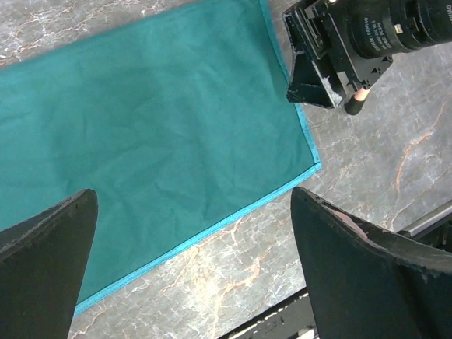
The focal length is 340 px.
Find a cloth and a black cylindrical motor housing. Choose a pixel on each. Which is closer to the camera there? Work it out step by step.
Cloth: pixel (146, 117), depth ≈ 35.3 cm
Black cylindrical motor housing: pixel (421, 14), depth ≈ 23.1 cm
Depths: 23.1 < 35.3
Closer to the camera: black cylindrical motor housing
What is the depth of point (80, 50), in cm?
32.9
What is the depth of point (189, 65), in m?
0.373
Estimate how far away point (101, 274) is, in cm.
33.3
